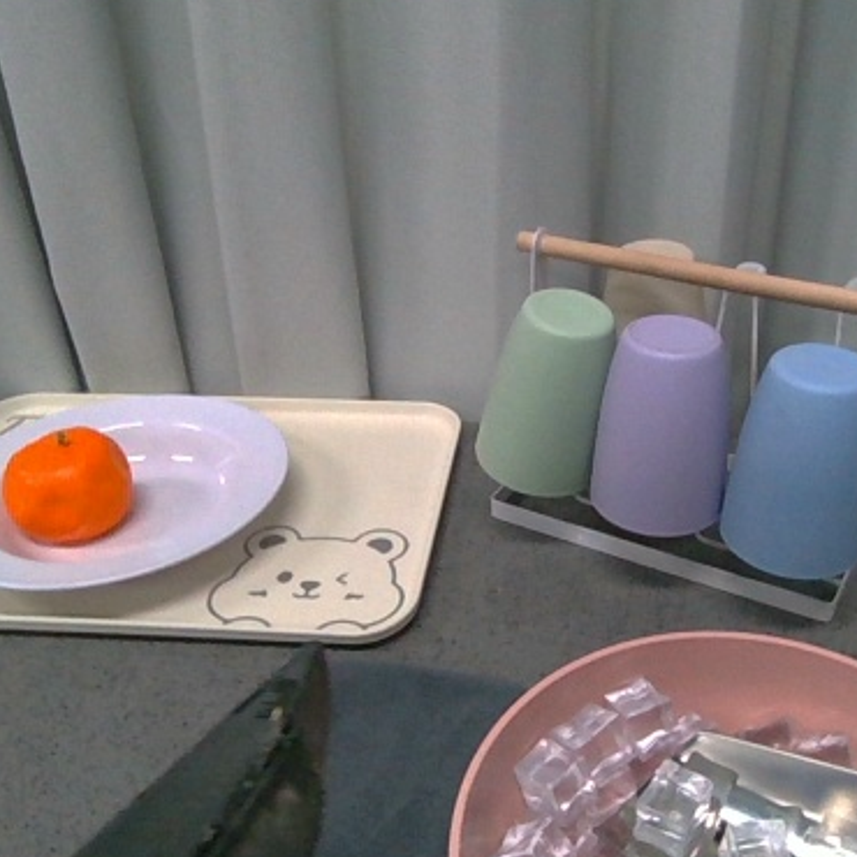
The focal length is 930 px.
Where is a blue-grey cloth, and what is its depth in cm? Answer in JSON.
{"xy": [411, 726], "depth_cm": 44.8}
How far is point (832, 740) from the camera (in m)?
0.363
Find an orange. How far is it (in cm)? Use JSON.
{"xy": [66, 487], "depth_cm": 56.3}
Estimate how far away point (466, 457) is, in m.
0.693
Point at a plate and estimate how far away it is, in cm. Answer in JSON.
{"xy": [209, 459], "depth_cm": 67.7}
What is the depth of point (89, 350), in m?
0.719
